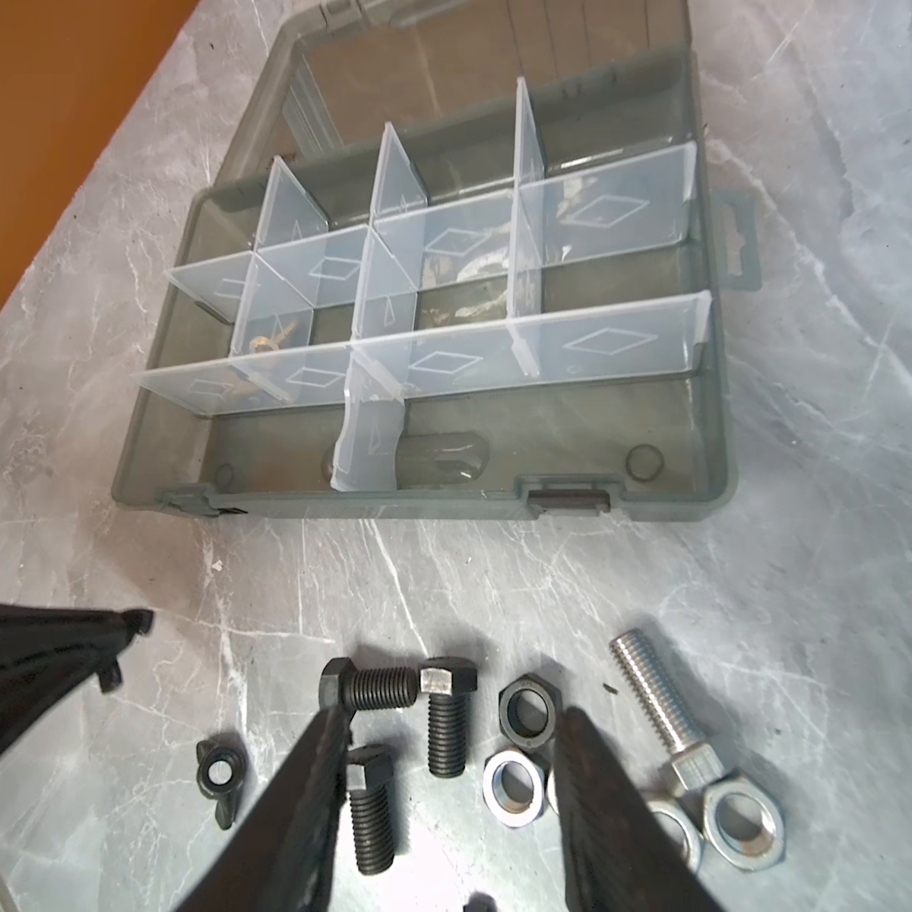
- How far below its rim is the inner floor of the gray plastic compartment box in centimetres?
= 5
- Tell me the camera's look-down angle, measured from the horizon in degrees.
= 62
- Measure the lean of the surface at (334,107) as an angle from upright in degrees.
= 89
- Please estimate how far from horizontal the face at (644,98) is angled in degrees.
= 84
